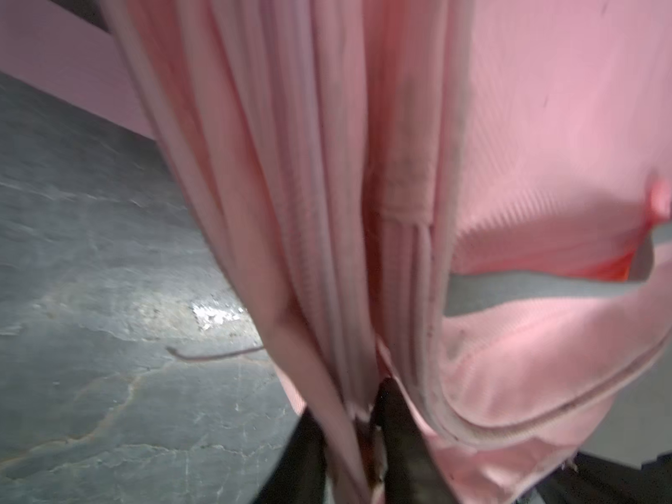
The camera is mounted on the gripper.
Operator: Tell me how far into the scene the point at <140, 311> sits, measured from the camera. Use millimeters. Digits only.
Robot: 140
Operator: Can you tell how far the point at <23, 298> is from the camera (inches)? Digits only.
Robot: 4.8
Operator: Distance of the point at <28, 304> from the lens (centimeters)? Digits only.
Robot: 12.2
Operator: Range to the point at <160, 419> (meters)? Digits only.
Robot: 0.162
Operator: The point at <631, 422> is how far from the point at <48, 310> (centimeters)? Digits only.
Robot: 91.3
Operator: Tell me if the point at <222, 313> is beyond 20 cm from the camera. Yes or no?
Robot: No
